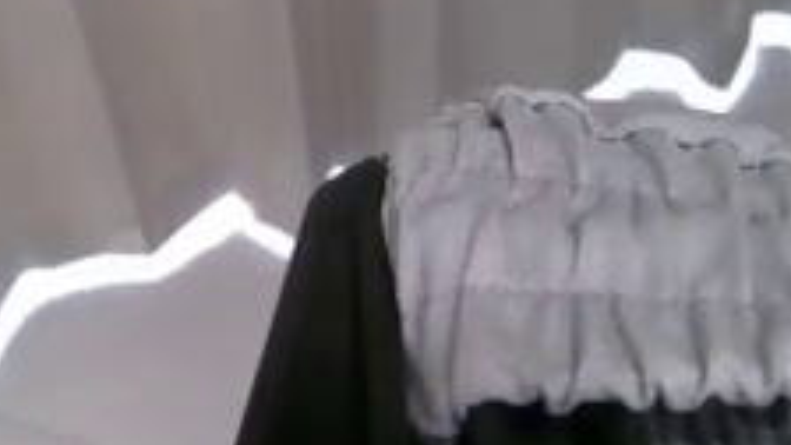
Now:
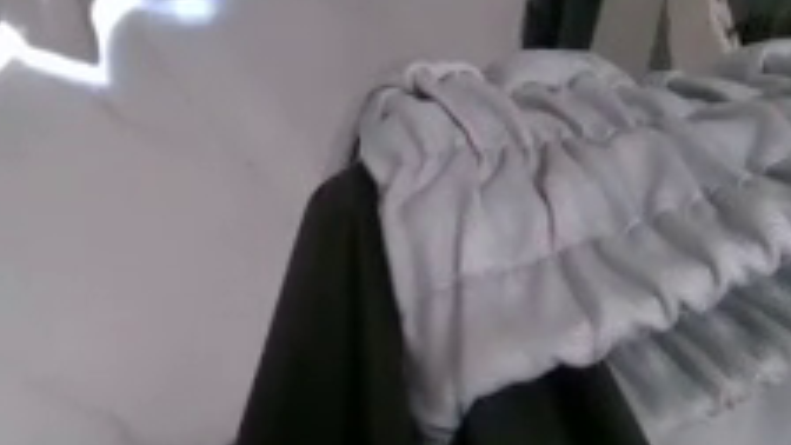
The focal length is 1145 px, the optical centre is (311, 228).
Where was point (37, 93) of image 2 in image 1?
[256, 268]
